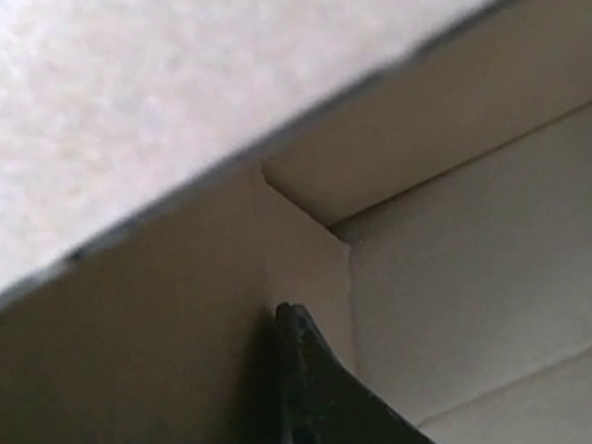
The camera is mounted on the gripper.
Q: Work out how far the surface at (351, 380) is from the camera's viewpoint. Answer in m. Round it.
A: 0.10 meters
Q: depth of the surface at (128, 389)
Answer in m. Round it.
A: 0.09 meters
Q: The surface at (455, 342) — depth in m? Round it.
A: 0.21 meters
